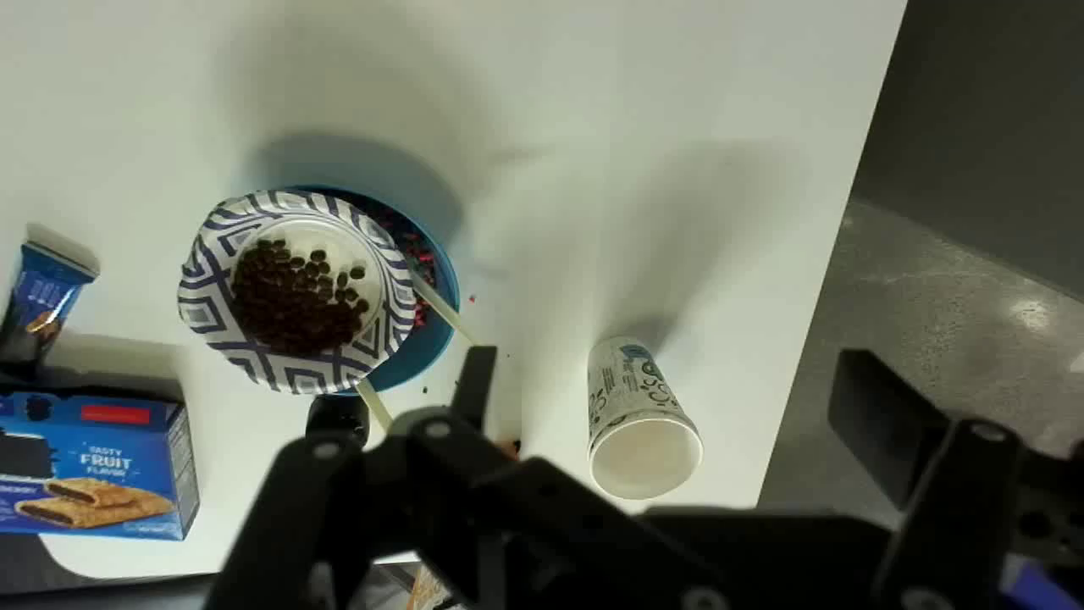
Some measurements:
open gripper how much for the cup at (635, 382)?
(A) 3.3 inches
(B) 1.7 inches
A

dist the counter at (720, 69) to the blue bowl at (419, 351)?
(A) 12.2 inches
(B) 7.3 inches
A

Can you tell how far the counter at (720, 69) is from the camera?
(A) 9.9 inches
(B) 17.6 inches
B

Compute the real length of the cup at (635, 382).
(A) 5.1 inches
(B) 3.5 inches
A

